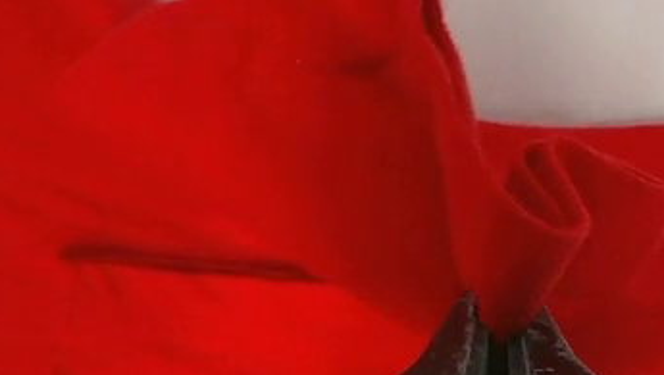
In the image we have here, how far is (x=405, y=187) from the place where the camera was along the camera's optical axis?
0.799 feet

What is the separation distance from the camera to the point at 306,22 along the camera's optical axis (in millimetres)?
244

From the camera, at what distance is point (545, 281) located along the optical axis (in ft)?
0.42

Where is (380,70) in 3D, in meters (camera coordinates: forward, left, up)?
(0.242, -0.015, 0.034)

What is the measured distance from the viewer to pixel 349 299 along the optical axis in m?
0.26

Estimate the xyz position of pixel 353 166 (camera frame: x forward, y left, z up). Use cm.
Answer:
(24.6, -0.7, 0.6)

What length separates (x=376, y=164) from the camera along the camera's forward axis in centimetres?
24.4

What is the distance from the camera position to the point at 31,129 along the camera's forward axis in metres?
0.27

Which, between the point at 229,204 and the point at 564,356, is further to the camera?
the point at 229,204

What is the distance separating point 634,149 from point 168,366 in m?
0.16

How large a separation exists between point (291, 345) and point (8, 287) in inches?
3.39

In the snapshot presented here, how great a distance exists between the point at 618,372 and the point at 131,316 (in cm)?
14.7

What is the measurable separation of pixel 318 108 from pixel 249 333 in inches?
2.92

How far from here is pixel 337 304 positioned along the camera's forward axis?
0.27m

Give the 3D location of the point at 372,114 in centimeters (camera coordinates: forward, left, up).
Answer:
(24.3, -1.3, 2.1)

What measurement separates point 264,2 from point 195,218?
69 millimetres

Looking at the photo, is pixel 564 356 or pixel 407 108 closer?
pixel 564 356

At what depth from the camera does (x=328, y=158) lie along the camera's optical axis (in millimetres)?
247

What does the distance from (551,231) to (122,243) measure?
0.17 meters

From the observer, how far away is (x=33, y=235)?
10.67 inches
